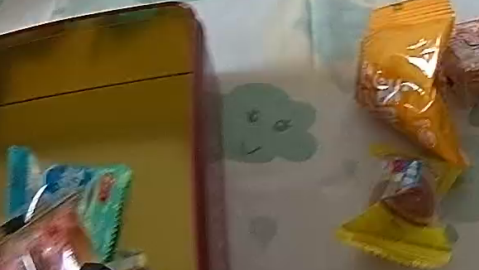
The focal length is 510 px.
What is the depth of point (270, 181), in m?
0.218
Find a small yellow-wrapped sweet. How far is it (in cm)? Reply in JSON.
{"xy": [400, 229], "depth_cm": 18.0}
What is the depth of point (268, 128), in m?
0.234
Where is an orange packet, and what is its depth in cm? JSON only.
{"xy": [405, 38], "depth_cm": 20.8}
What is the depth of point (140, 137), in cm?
23.4
